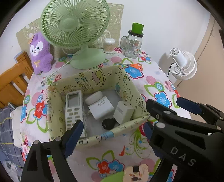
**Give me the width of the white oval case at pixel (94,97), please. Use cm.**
I'd estimate 2.2 cm.

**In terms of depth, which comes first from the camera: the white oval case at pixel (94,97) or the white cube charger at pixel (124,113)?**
Should be the white cube charger.

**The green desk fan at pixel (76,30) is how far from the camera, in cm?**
Estimated at 16.6 cm.

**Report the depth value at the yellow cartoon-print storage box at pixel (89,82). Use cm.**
Close to 22.1 cm.

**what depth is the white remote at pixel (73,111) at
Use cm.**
18.3 cm.

